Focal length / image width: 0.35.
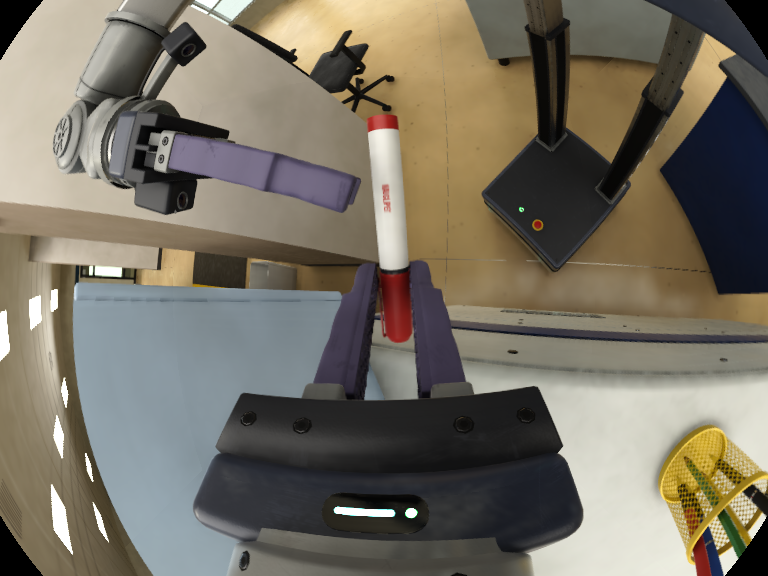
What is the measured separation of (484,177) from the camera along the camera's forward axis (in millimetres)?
1340

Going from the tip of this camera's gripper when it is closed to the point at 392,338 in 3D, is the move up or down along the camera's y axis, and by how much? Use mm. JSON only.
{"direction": "down", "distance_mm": 41}

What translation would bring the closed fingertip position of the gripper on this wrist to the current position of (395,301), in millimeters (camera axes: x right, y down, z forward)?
(1, 17, -11)

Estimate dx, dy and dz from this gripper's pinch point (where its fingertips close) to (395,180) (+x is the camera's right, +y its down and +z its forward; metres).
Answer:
(0.000, -0.048, -0.034)

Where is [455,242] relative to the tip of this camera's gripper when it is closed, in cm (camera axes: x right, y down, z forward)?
(38.6, -24.1, 125.8)

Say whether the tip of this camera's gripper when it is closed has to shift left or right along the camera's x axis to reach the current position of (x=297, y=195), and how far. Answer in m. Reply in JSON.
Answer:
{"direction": "left", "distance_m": 0.045}

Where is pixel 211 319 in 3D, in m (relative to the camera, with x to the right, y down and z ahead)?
(-0.111, 0.020, 0.147)

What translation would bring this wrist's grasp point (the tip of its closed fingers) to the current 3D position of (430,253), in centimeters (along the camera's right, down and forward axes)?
(25.7, -18.7, 133.1)

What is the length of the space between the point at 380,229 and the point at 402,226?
0.012 metres

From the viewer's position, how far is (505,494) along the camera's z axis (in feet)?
0.117

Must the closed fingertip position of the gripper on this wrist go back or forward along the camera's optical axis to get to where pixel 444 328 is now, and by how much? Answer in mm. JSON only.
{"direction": "back", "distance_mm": 67}

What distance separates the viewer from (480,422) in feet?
0.171

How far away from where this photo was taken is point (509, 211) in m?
1.040

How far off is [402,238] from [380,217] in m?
0.017

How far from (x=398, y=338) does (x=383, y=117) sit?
129mm

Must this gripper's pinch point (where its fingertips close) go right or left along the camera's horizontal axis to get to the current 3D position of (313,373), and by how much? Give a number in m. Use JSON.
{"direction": "left", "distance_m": 0.061}

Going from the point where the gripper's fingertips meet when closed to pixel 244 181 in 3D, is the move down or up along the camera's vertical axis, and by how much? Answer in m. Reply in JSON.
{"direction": "up", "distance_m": 0.039}

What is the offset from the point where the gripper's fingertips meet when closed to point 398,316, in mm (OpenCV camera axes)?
(3, 26, -7)

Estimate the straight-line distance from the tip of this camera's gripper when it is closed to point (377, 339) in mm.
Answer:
159

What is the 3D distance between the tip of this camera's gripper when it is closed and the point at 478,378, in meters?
0.118
